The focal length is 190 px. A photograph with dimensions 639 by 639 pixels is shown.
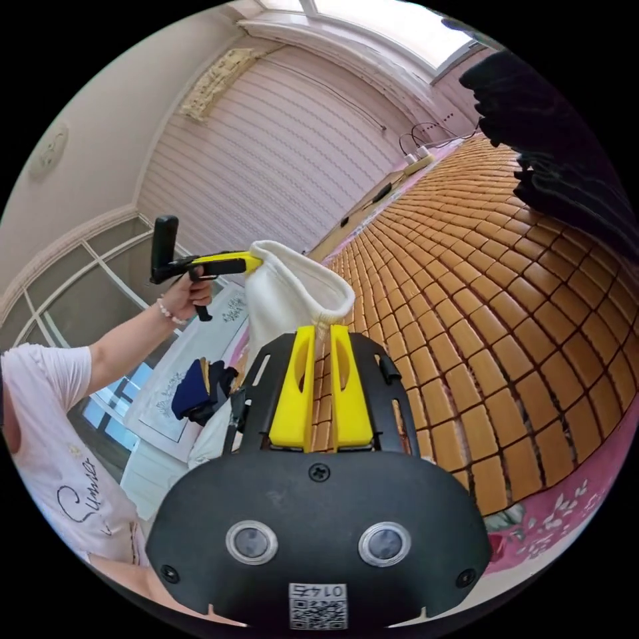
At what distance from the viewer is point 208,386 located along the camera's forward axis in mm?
742

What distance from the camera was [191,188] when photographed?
1285mm

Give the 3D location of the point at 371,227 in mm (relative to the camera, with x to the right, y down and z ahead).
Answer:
(175, -338, 572)

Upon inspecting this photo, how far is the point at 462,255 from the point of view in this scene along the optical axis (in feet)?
0.563

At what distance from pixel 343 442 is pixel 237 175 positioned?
6.506ft

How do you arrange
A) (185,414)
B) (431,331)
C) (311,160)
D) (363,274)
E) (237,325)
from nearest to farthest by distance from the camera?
1. (431,331)
2. (363,274)
3. (185,414)
4. (311,160)
5. (237,325)

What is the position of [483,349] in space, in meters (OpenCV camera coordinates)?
(0.124, 0.017, 0.108)

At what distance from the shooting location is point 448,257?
189 millimetres

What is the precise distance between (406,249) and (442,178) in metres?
0.301

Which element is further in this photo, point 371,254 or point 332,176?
point 332,176

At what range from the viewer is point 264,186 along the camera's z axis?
1324mm

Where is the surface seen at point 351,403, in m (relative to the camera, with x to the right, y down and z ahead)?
(0.013, 0.031, 0.070)

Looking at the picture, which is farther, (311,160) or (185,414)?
(311,160)

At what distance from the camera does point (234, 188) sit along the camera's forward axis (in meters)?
1.331

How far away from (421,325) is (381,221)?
0.474m

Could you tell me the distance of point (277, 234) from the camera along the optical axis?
63.89 inches

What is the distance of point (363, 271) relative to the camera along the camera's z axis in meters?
0.396

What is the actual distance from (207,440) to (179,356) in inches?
40.37

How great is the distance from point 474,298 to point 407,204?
1.449 ft

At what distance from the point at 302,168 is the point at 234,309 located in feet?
4.843

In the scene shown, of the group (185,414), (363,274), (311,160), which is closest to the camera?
(363,274)

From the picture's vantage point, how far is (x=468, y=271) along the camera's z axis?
0.155m

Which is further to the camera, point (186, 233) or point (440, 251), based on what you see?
point (186, 233)
